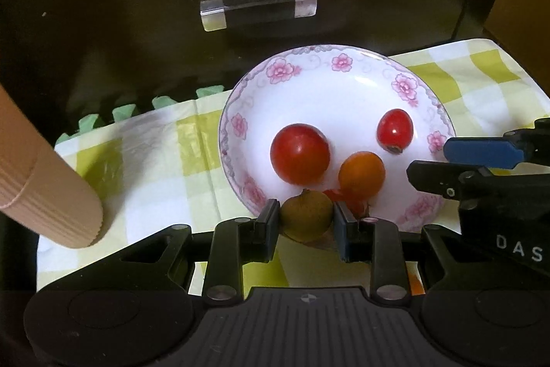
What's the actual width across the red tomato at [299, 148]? about 0.04 meters
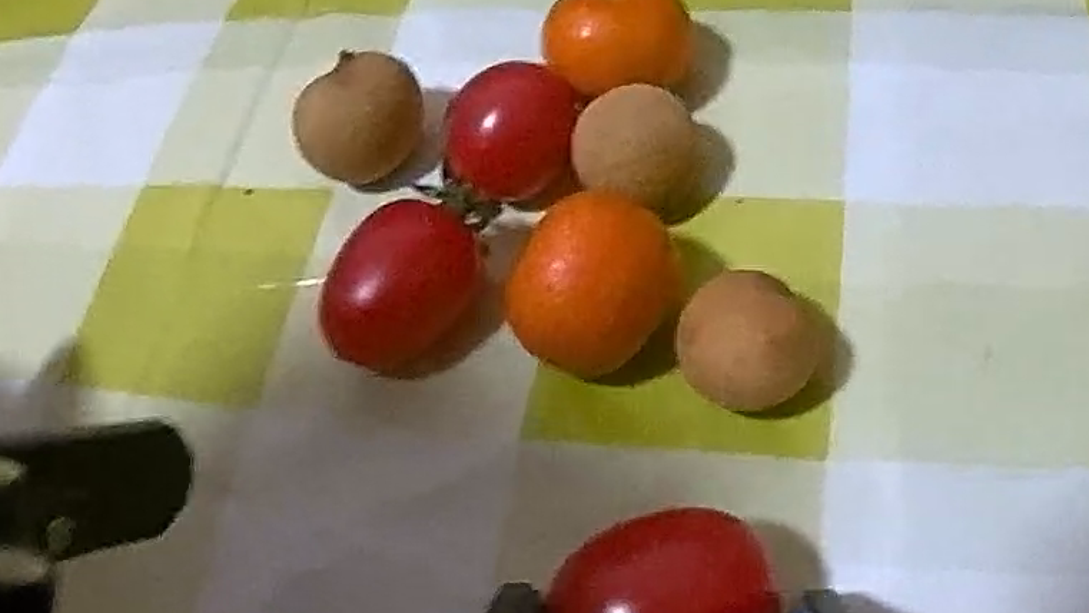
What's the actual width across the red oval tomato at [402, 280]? about 0.04 meters
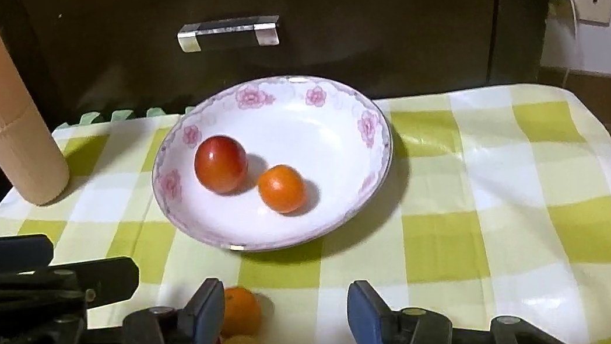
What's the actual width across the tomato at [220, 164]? about 0.04 meters
